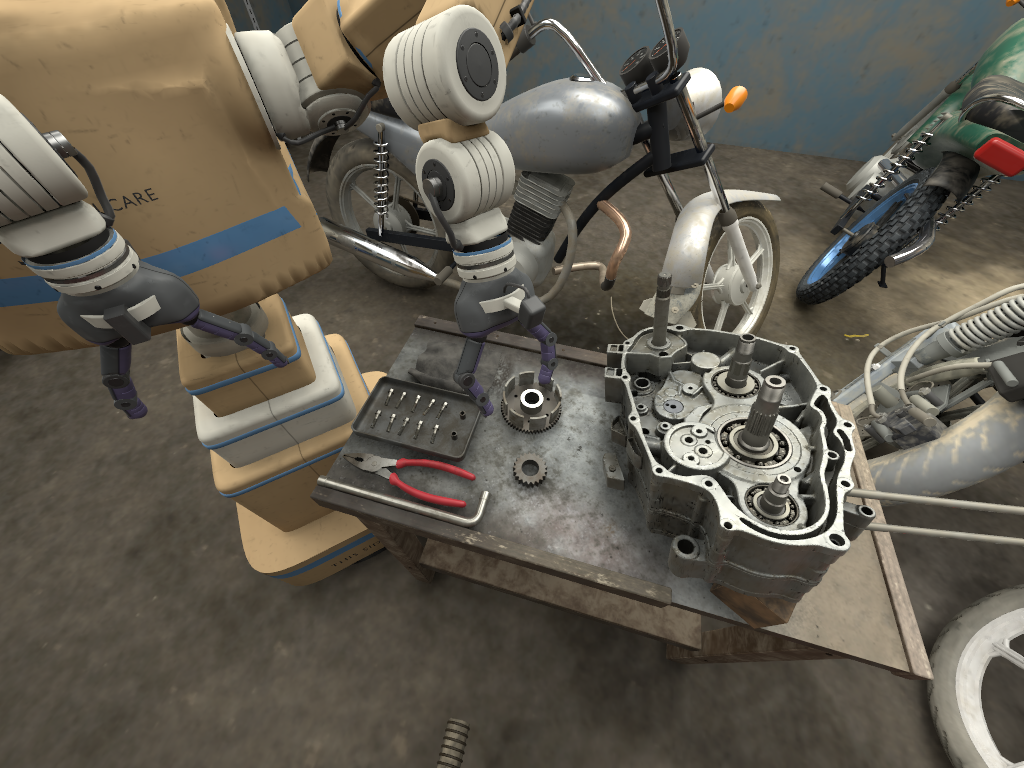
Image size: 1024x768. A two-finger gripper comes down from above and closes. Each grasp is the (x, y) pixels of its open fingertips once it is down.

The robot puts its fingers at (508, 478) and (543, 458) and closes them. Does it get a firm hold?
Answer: Yes

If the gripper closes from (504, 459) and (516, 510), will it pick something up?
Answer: No

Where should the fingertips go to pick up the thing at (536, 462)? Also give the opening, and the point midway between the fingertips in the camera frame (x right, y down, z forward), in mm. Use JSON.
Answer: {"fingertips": [[506, 469], [552, 476]], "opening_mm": 71, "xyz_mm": [27, 135, 583]}

